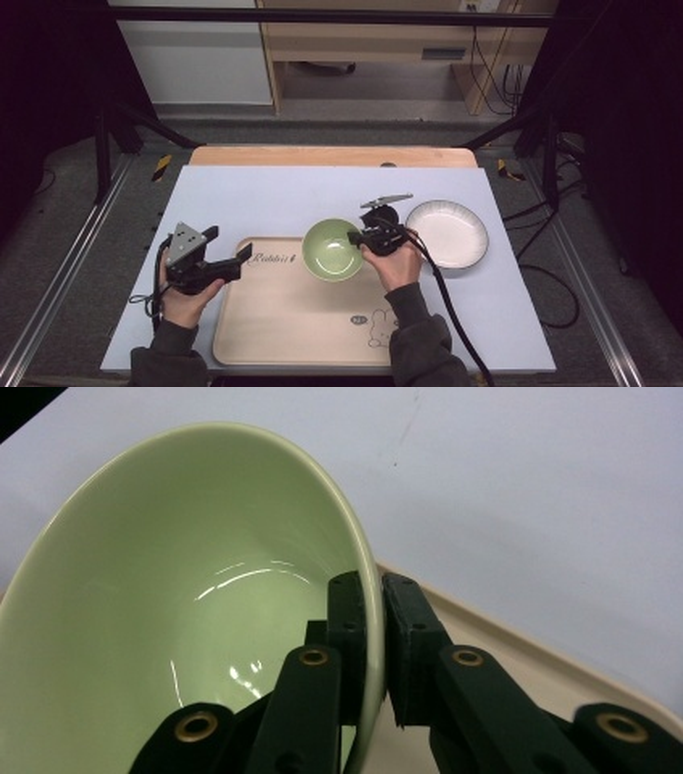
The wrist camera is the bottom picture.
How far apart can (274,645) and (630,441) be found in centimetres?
23.1

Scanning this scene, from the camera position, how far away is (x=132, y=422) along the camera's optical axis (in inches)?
12.52

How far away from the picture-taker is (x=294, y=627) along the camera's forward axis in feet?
0.45

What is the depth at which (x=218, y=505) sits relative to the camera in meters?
0.11

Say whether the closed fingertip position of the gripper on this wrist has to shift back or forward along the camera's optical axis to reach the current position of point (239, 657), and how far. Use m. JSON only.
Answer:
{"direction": "forward", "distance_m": 0.025}

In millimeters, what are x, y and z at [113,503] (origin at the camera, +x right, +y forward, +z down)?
(-65, 100, -22)

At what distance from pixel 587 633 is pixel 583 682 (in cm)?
2.6

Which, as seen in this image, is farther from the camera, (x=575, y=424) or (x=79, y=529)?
(x=575, y=424)

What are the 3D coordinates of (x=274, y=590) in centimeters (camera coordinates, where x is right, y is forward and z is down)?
(-2.7, 14.1, 0.4)

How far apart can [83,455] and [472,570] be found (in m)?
0.34

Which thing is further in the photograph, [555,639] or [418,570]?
[418,570]

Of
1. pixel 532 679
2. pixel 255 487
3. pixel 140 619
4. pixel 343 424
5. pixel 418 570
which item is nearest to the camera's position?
pixel 255 487

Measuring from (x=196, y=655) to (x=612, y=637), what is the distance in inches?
7.20

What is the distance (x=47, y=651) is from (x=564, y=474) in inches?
9.86

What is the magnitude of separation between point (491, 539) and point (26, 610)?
0.653ft

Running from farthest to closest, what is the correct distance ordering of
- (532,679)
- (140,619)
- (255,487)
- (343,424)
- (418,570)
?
(343,424) > (418,570) > (532,679) > (140,619) > (255,487)

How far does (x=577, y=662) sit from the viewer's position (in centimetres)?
15.0

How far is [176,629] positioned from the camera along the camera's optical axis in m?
0.13

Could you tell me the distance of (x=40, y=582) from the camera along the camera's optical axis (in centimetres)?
9.7

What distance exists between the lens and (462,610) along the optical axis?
172 millimetres

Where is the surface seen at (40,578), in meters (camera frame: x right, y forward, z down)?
(-0.084, 0.097, -0.001)

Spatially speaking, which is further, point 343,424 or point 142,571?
point 343,424

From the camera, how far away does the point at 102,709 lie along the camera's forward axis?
0.11m

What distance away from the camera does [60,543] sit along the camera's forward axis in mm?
98

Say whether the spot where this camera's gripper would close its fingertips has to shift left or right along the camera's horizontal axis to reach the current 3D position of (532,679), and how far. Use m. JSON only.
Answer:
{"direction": "right", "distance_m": 0.078}

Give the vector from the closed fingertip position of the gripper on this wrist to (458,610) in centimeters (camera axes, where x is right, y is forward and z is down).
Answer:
(4.9, 6.1, 0.8)

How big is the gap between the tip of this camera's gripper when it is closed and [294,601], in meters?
0.04
